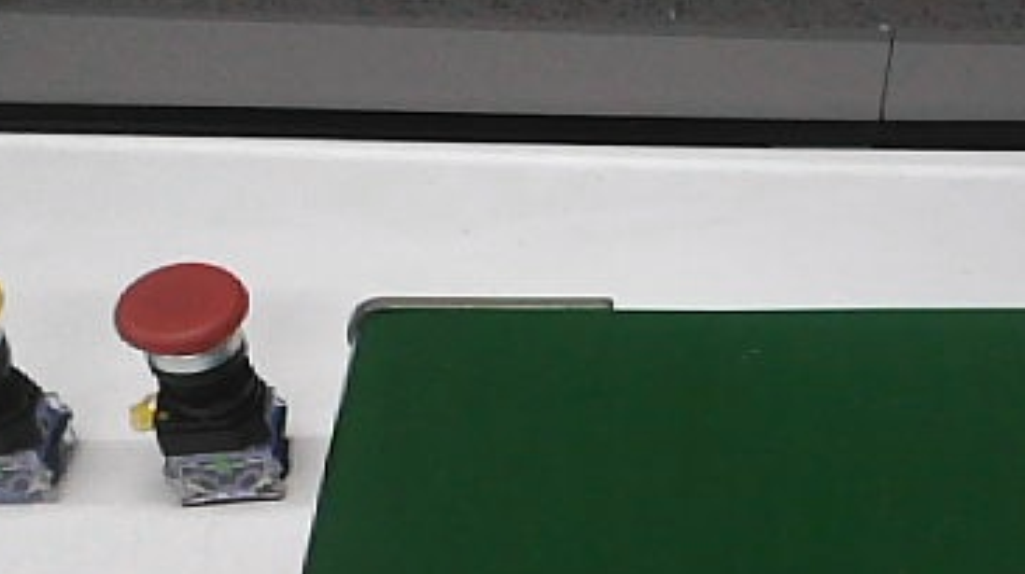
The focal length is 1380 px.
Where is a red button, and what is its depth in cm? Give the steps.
Pixel: (186, 306)
Edges: (116, 309), (247, 309)
Apparent size = 247 - 116 = 131 px
Physical size ≈ 3.7 cm
Depth = focal length · physical size / apparent size = 1380 · 3.7 / 131 = 39.0 cm
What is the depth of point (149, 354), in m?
0.407
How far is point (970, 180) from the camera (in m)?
0.583
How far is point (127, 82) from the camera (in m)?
0.584
